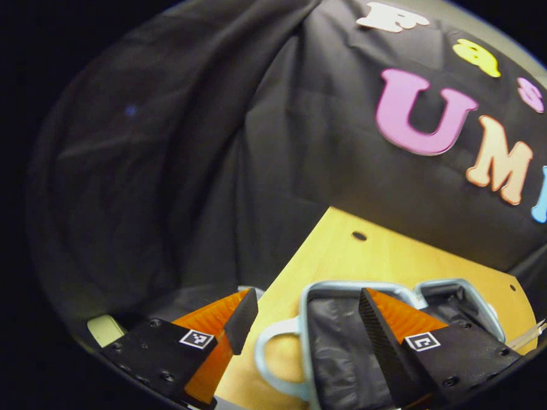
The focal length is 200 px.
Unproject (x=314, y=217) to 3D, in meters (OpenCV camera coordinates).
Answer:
(0.161, 0.057, 0.763)

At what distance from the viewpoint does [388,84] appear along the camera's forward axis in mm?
423

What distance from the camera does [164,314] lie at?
0.61m

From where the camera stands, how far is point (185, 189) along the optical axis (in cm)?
57.7

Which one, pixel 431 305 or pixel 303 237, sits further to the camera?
pixel 303 237

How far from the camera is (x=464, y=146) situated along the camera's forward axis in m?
0.37

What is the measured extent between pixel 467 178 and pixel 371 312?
2.210 feet

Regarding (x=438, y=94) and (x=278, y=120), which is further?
(x=278, y=120)

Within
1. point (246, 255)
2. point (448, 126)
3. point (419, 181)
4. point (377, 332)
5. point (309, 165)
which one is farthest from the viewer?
point (246, 255)

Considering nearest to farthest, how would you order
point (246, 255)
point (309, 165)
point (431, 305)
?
point (431, 305), point (309, 165), point (246, 255)

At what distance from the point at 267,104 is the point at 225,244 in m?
0.63

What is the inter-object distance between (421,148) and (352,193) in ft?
0.99

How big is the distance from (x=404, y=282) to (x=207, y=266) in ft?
2.36

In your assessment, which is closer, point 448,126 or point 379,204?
point 448,126

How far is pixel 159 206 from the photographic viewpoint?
518 mm

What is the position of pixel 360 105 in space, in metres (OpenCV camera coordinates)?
(0.256, -0.364, 0.505)

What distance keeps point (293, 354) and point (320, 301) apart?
10.5 centimetres

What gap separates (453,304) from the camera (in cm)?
26.2

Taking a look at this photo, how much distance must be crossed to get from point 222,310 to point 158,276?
66.4 cm

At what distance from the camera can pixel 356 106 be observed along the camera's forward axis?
514mm

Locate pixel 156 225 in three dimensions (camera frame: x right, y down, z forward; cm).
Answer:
(-36.6, 6.3, 52.8)

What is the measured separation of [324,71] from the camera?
49.9cm

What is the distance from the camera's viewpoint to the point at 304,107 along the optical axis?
58.8 cm
